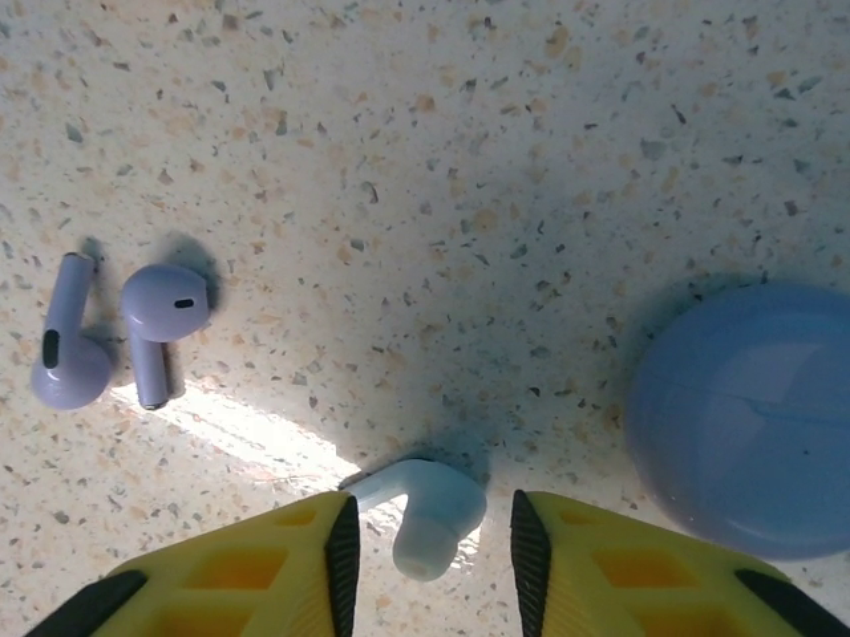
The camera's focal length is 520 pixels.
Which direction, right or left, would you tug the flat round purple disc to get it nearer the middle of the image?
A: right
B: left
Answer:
B
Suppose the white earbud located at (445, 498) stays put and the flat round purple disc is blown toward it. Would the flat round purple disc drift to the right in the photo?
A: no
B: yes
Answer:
A
